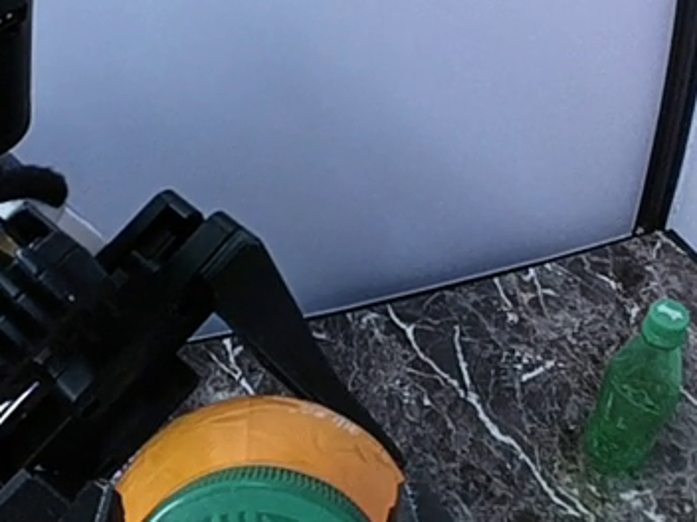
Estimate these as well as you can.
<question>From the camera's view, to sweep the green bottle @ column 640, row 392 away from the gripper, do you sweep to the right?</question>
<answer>yes</answer>
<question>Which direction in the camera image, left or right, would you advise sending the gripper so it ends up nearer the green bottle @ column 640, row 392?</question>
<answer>right</answer>
